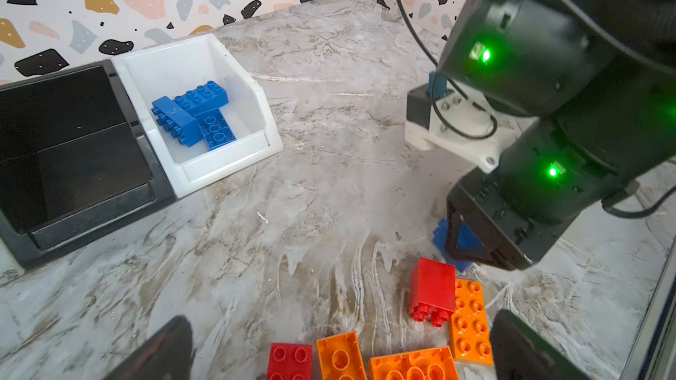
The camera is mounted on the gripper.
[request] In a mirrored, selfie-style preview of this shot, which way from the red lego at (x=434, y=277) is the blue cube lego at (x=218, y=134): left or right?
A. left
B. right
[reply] B
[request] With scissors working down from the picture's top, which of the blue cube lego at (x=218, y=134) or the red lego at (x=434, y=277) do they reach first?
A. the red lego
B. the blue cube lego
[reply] B
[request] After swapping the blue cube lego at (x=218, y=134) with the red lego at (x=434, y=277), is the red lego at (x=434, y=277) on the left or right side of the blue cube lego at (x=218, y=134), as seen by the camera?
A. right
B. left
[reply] B
